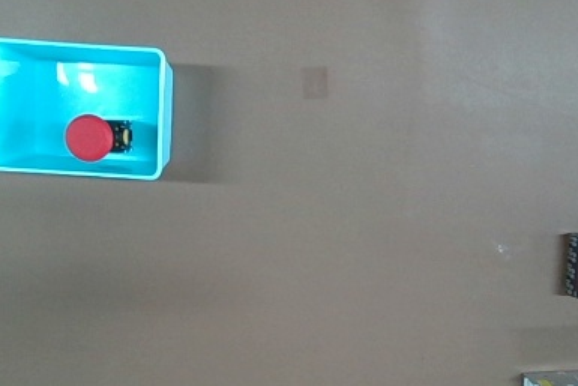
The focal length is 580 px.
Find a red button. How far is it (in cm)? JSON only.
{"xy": [87, 131], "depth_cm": 47.2}
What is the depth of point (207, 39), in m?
0.544
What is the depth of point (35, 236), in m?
0.564
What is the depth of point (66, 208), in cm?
56.1
